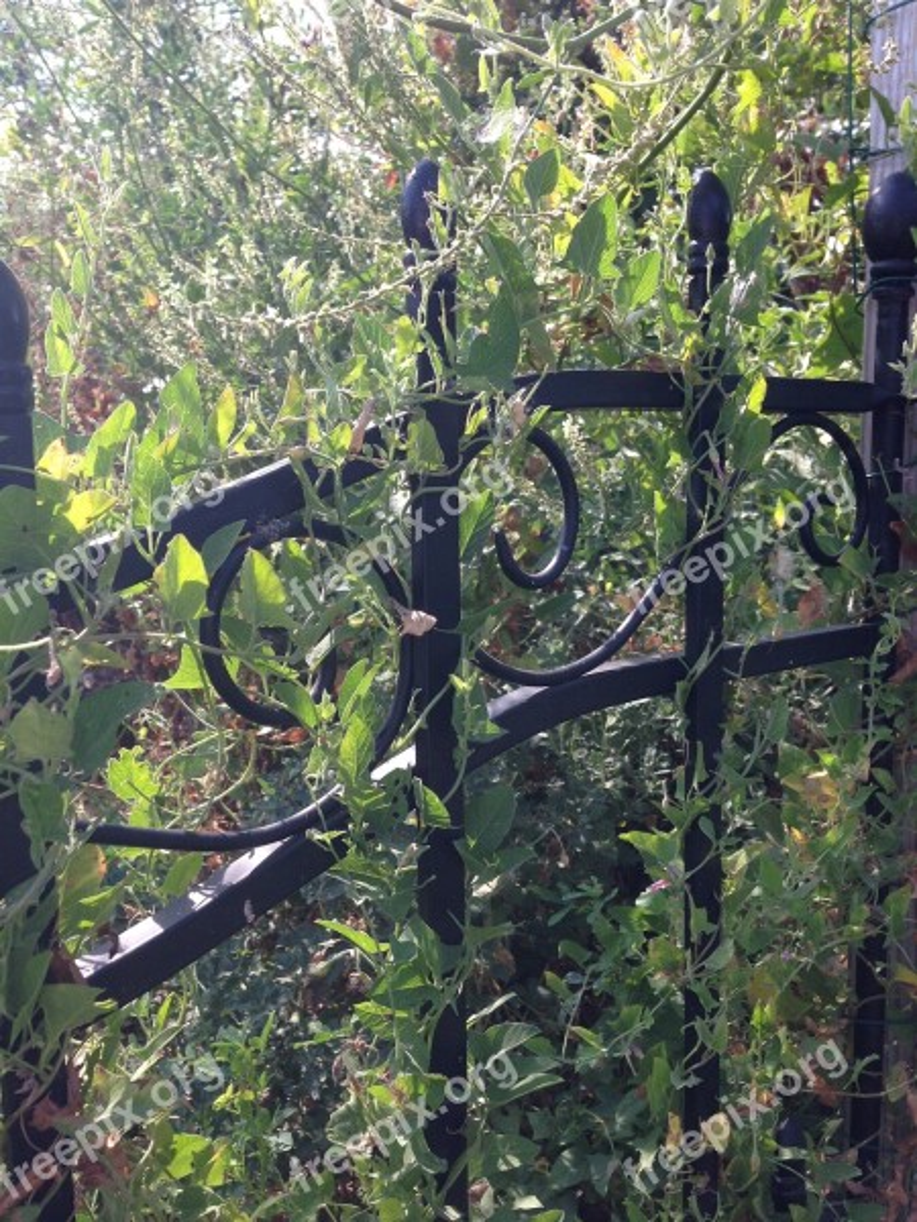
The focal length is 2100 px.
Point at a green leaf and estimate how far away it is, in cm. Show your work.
Location: (496, 345)
Edge pixels: (486, 383), (508, 290)
Size in the image = √((508 - 486)² + (383 - 290)²) = 96 px
Physical size ≈ 3.7 cm
Distance = focal length × physical size / size in the image = 2100 × 3.7 / 96 = 80.9 cm
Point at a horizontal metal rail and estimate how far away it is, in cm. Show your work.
Location: (316, 856)
Edge pixels: (84, 972), (867, 624)
Size in the image = √((867 - 84)² + (972 - 624)²) = 857 px
Physical size ≈ 32.1 cm
Distance = focal length × physical size / size in the image = 2100 × 32.1 / 857 = 78.7 cm
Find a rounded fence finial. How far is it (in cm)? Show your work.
Location: (708, 237)
Edge pixels: (702, 312), (710, 170)
Size in the image = √((710 - 702)² + (312 - 170)²) = 142 px
Physical size ≈ 6.4 cm
Distance = focal length × physical size / size in the image = 2100 × 6.4 / 142 = 94.6 cm
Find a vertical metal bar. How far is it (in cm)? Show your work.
Location: (435, 675)
Edge pixels: (426, 161), (459, 1212)
Size in the image = √((459 - 426)² + (1212 - 161)²) = 1052 px
Physical size ≈ 41.2 cm
Distance = focal length × physical size / size in the image = 2100 × 41.2 / 1052 = 82.2 cm
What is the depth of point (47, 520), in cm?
68.4
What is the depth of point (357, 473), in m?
0.792
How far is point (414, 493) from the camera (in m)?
0.809
